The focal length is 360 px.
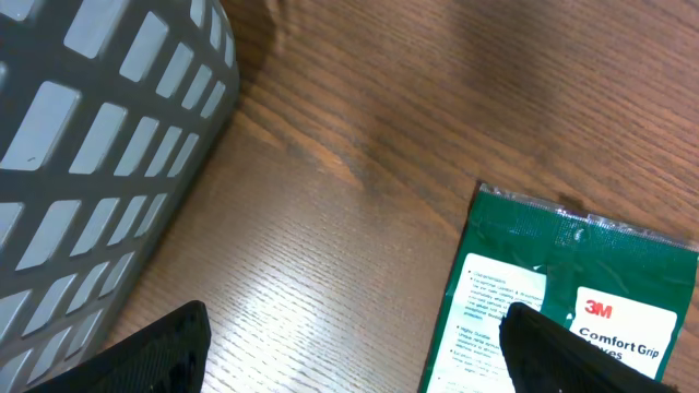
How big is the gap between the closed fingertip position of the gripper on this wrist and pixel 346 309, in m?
0.14

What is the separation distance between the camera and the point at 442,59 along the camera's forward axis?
235mm

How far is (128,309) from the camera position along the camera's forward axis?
9.42 inches

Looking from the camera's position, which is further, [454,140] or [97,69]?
[454,140]

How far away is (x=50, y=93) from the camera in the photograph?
0.10 meters

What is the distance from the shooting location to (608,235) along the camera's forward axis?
215 millimetres

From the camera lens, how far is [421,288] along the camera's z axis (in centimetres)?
23.1

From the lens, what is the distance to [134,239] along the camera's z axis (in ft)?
0.62

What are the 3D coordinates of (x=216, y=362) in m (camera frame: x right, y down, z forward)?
(-0.091, 0.111, 0.236)

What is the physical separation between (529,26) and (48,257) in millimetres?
284

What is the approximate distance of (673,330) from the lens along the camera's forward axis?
0.21 m

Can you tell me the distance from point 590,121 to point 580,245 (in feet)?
0.27

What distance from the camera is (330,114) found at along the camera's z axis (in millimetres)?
237

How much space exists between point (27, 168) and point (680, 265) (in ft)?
1.03

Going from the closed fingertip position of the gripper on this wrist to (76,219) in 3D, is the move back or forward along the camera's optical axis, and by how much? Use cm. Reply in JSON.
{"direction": "forward", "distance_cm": 3.6}

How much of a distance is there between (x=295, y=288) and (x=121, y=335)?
12.4 cm

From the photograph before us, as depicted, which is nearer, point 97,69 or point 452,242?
point 97,69

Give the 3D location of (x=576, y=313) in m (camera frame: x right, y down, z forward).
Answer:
(0.134, 0.070, 0.211)

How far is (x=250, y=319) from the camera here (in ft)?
0.77

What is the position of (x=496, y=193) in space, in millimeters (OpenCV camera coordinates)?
(92, -2, 227)

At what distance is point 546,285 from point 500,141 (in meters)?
0.09

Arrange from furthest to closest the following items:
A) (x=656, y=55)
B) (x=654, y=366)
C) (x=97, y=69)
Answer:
(x=656, y=55), (x=654, y=366), (x=97, y=69)

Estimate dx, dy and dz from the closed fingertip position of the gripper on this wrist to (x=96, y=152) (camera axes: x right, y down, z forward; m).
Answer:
(-0.089, -0.050, 0.029)

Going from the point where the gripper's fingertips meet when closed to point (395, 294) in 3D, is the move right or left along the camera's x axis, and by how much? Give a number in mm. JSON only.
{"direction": "right", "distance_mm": 29}

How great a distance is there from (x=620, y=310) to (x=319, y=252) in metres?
0.19

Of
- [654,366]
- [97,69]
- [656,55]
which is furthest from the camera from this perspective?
[656,55]
